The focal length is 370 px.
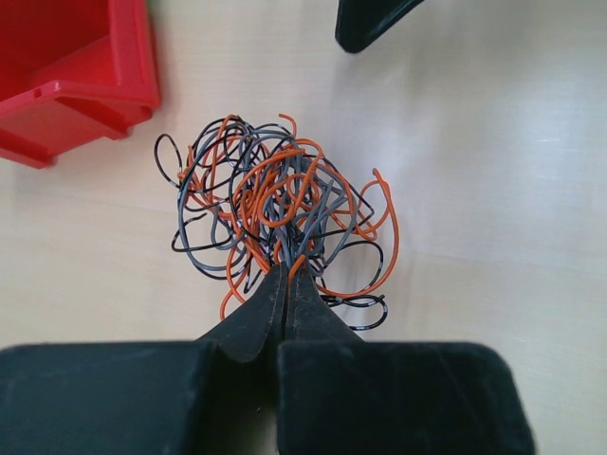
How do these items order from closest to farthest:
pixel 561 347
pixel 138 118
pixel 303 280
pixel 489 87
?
pixel 303 280 → pixel 561 347 → pixel 489 87 → pixel 138 118

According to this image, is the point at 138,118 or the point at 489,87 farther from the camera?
the point at 138,118

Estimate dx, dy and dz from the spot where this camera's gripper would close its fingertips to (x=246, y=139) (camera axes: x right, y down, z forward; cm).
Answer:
(-2.3, -6.2, 3.2)

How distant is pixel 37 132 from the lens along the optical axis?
0.30 meters

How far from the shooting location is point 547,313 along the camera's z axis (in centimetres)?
20.8

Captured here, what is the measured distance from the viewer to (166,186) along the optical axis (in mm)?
303

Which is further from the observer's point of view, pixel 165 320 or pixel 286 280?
pixel 165 320

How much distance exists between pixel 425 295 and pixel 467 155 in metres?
0.09

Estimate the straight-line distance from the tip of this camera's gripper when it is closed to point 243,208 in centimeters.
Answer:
3.7

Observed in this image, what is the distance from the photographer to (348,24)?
0.14m

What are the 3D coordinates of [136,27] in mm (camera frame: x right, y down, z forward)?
(-137, -165, 296)

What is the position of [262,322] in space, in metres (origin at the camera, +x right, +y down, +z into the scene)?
(-0.010, 0.021, 0.088)

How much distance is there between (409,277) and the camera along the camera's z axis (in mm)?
235

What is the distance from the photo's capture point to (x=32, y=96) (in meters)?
0.25

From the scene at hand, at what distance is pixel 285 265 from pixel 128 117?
24.2cm

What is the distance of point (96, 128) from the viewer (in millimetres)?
301

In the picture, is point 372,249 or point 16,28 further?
point 16,28

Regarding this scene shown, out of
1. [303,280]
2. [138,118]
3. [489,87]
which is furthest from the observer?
[138,118]

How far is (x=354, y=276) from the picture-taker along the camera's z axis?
0.25 meters

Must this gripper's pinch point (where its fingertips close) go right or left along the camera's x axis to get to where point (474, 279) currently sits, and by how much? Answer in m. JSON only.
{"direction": "right", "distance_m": 0.107}

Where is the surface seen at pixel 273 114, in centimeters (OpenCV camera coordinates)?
(-2.5, -9.0, 28.2)

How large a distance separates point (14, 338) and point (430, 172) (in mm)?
381

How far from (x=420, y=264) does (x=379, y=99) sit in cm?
11.8

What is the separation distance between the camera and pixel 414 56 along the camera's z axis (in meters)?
0.25

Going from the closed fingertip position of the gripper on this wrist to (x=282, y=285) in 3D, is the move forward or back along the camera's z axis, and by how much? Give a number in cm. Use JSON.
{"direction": "back", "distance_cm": 3.1}

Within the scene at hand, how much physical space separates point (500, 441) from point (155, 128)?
0.34 metres

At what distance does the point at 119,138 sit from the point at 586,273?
36.0cm
